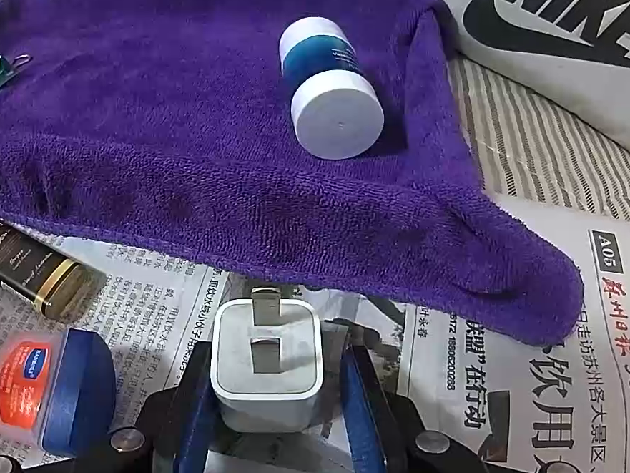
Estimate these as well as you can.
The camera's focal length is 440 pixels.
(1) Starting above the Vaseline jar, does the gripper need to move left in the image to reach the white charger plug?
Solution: no
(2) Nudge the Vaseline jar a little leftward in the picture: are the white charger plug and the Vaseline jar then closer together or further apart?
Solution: further apart
